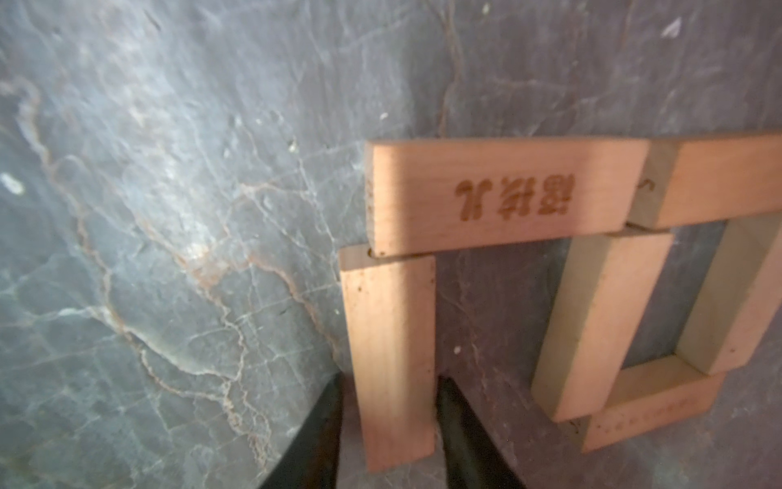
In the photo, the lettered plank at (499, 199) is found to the right of the gripper.
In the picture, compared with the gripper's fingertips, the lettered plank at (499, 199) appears higher.
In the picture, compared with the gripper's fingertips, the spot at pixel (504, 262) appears higher.
